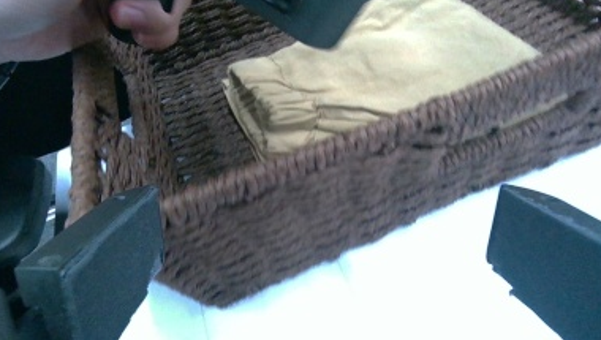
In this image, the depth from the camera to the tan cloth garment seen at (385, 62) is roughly 28.4 cm.
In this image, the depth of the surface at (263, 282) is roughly 20.8 cm.
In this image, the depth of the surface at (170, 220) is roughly 12.4 cm.
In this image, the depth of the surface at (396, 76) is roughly 27.7 cm.
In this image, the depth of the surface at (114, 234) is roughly 6.7 cm.
